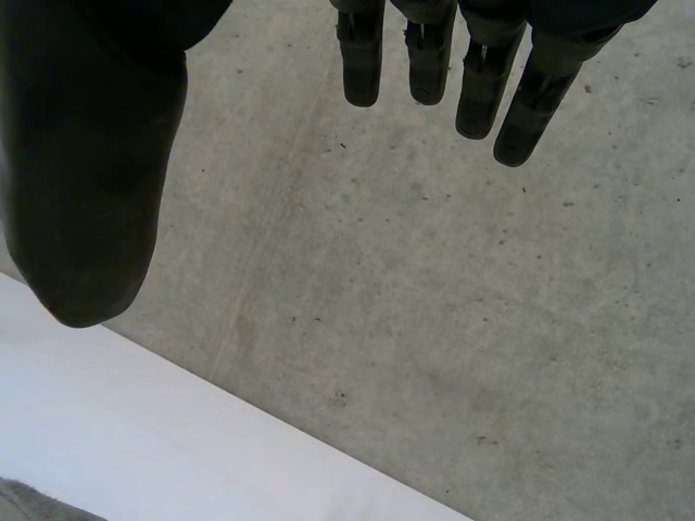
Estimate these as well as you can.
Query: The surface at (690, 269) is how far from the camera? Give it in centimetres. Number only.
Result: 52.2
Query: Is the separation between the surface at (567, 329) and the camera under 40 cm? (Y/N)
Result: N
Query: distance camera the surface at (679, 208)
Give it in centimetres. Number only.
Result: 52.6
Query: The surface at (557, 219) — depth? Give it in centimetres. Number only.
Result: 56.3
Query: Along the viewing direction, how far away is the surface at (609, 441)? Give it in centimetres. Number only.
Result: 54.2
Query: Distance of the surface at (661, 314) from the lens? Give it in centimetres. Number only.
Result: 52.9
